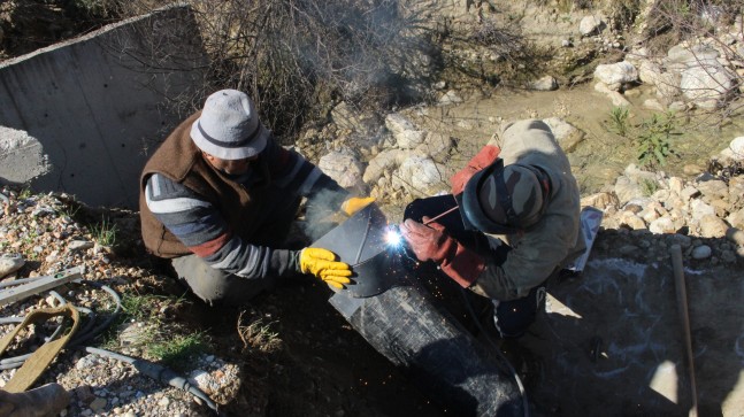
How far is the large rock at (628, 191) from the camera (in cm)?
492.2
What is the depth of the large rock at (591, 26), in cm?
641.4
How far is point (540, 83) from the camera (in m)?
6.281
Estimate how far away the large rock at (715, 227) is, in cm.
394.7
